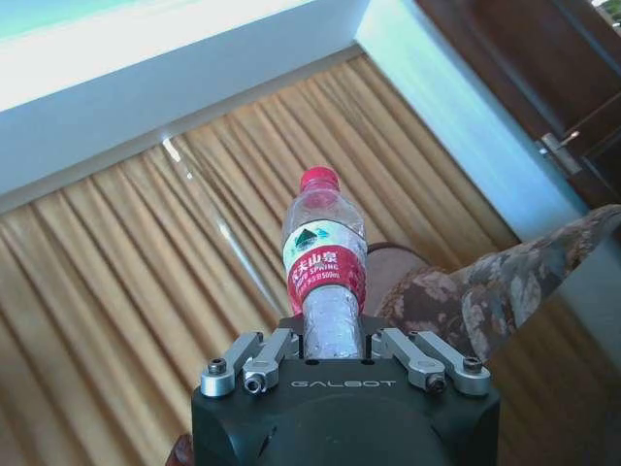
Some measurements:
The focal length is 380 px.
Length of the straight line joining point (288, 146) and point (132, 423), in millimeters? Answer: Somewhere around 1865 millimeters.
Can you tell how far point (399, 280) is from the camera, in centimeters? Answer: 176 centimeters, roughly.
